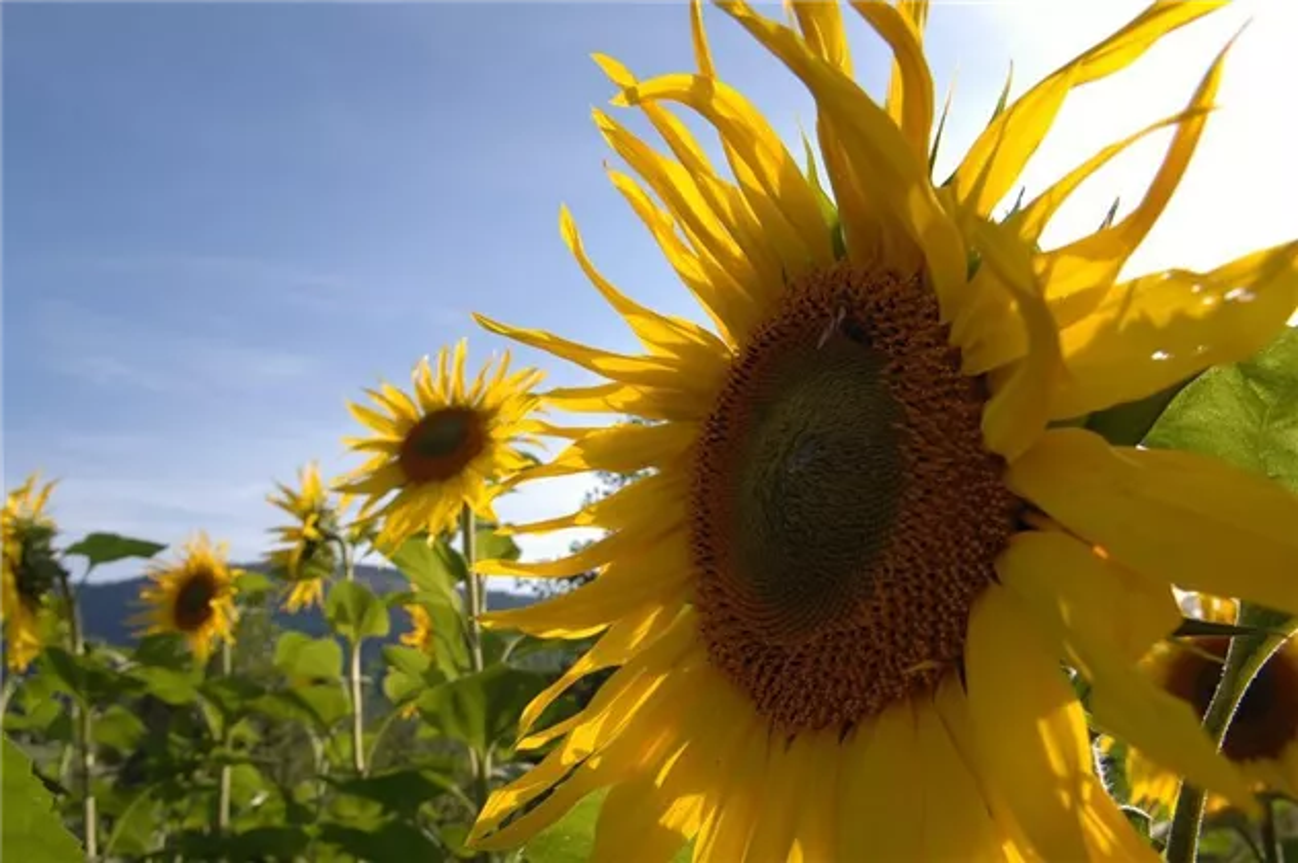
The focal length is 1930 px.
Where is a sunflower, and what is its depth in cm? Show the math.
Position in the image: (440, 444)
Endpoints: (364, 518), (528, 368)
Span in the image = √((528 − 364)² + (518 − 368)²) = 222 px
Real span ≈ 27.0 cm
Depth = focal length × real span ÷ span in the image = 1930 × 27.0 ÷ 222 = 234.7 cm
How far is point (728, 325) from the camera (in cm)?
125.6
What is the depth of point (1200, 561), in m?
1.014
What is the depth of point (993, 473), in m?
1.104
